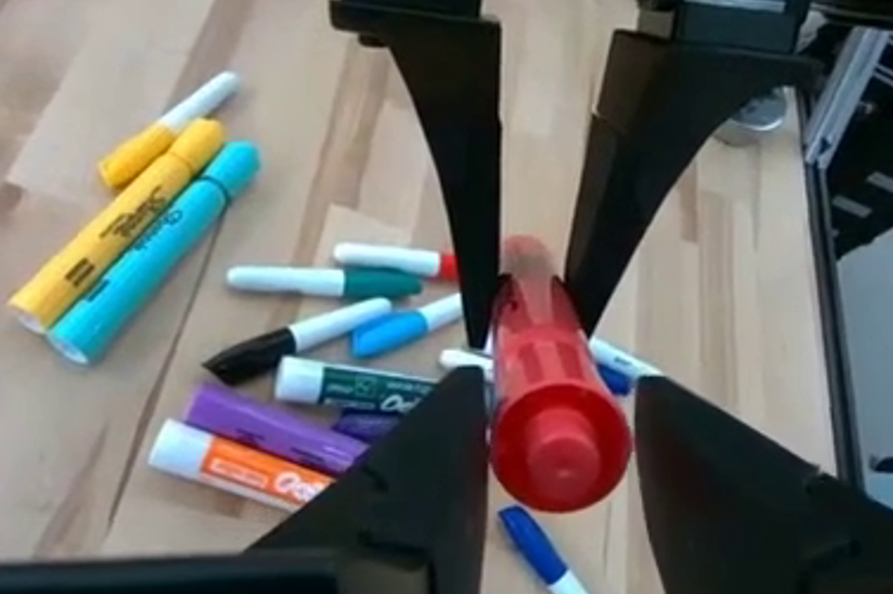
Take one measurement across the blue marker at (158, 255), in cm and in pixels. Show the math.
Actual size ≈ 12.0 cm
Edges: (64, 355), (256, 152)
Apparent size = √((256 - 64)² + (355 - 152)²) = 279 px
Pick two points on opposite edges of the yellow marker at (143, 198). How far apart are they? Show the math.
Actual size ≈ 11.9 cm
Edges: (21, 321), (218, 124)
Apparent size = √((218 - 21)² + (321 - 124)²) = 279 px
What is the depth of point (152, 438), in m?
0.298
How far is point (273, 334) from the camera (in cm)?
32.7
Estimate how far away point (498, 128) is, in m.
0.146
